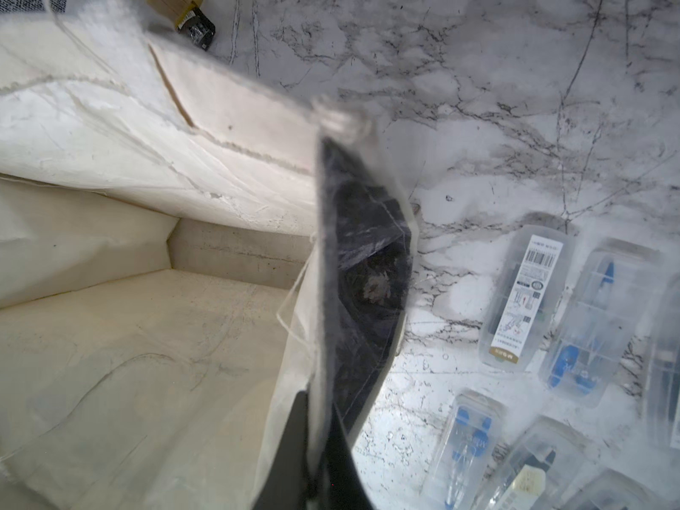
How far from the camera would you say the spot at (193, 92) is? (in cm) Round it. 8 centimetres
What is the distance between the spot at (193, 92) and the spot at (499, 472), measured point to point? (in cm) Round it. 39 centimetres
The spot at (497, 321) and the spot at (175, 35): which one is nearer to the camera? The spot at (175, 35)
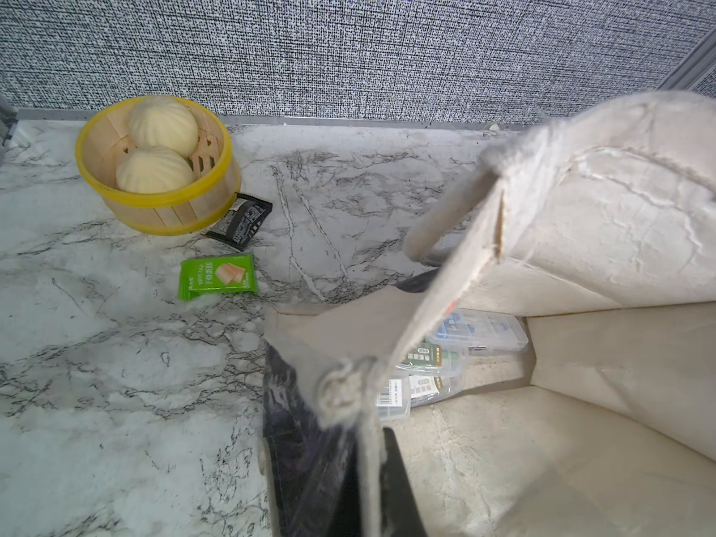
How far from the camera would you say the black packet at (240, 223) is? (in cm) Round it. 38 centimetres
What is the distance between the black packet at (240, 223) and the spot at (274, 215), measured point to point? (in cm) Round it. 5 centimetres
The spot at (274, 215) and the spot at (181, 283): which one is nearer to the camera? The spot at (181, 283)
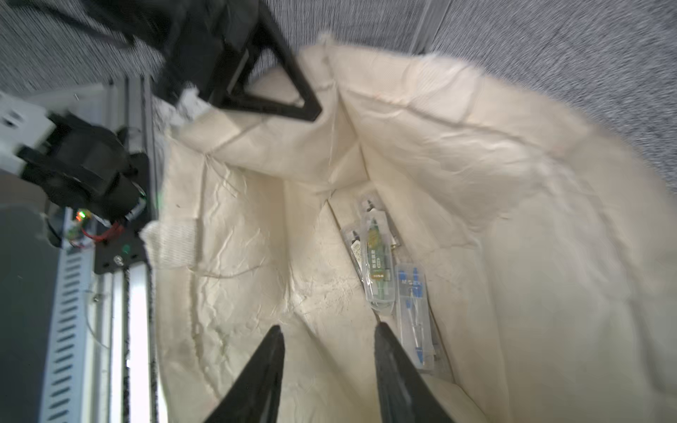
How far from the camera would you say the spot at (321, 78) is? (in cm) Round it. 20 centimetres
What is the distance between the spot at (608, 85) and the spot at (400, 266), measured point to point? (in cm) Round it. 43 centimetres
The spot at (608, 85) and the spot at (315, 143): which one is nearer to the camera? The spot at (315, 143)
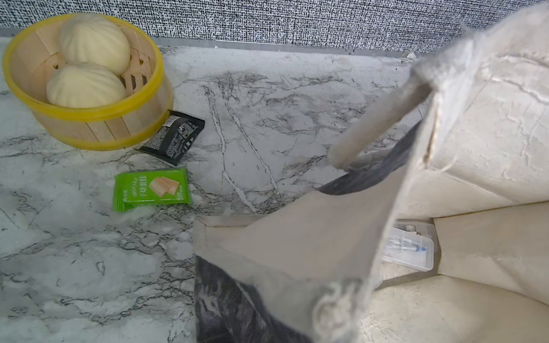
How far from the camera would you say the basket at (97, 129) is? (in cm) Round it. 37 centimetres
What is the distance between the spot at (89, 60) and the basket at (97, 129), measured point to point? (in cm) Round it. 8 centimetres
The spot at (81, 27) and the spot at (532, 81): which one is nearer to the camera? The spot at (532, 81)
